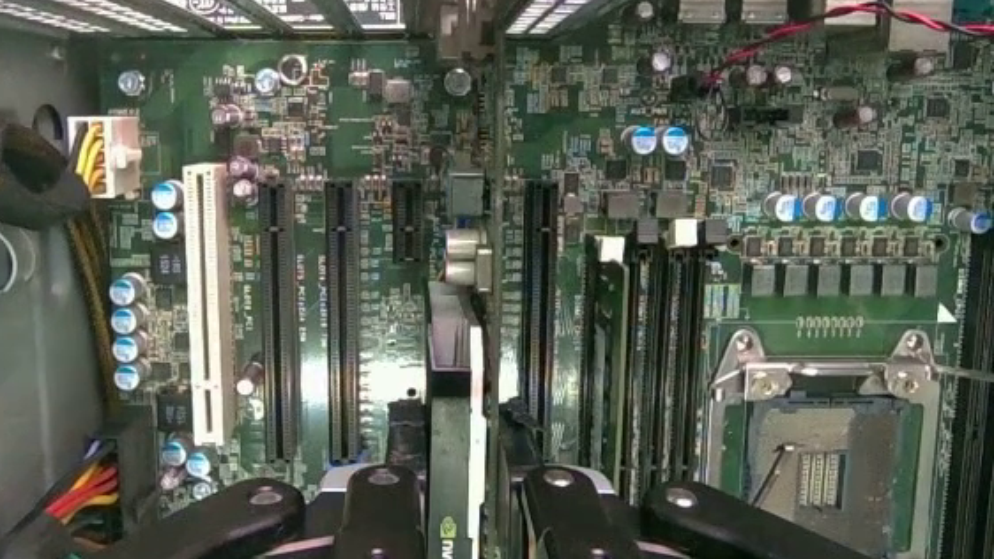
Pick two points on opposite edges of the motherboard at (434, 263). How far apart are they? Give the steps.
Actual span ~ 27.4 cm
Edges: (110, 235), (964, 309)
Span in pixels = sqrt((964 - 110)**2 + (309 - 235)**2) = 857 px
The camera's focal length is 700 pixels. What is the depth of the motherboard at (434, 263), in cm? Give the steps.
Distance from the camera = focal length * actual span / span in pixels = 700 * 27.4 / 857 = 22.4 cm
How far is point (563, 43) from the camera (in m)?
0.213
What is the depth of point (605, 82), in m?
0.214
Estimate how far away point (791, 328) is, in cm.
22.2
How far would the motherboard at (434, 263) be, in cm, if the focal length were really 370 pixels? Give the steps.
Distance from the camera = focal length * actual span / span in pixels = 370 * 27.4 / 857 = 11.8 cm
